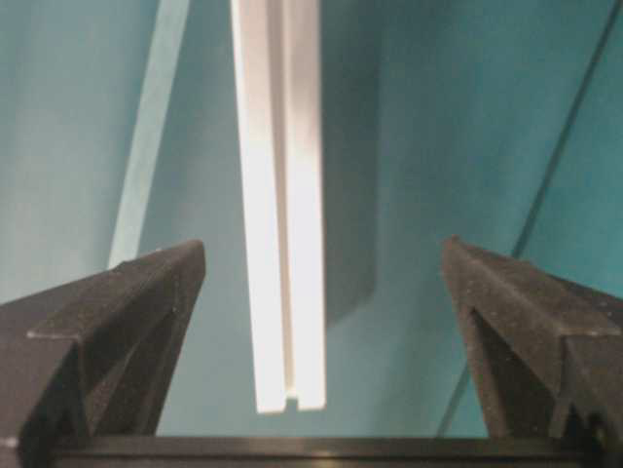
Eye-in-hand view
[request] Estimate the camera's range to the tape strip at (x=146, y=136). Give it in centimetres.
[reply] That's 28.7 cm.
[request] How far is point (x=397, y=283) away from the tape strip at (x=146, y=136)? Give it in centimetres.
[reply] Approximately 14.2 cm.
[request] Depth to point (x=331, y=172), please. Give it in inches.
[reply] About 11.8 in from the camera.
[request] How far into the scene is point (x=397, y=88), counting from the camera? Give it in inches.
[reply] About 11.3 in.
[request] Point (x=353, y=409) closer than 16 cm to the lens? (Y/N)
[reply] N
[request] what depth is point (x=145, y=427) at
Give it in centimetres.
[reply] About 13.0 cm.
